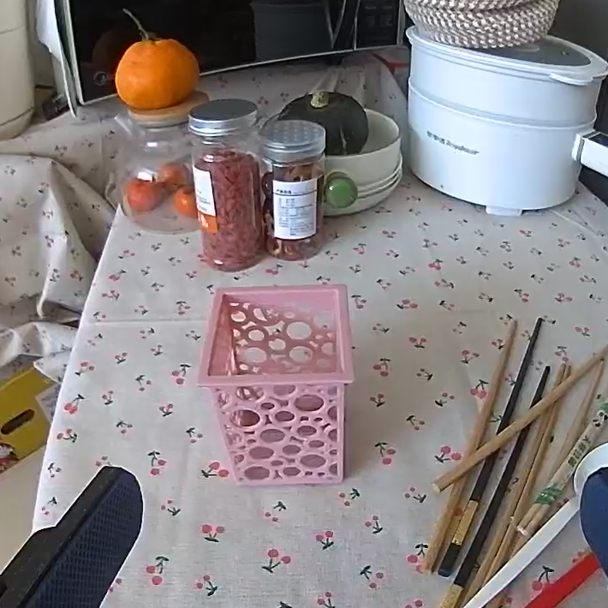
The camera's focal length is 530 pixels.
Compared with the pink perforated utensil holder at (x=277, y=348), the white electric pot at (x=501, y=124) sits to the right in the photo.
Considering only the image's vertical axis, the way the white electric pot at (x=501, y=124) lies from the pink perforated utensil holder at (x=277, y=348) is up.
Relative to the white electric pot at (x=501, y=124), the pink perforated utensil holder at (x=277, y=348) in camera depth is closer.
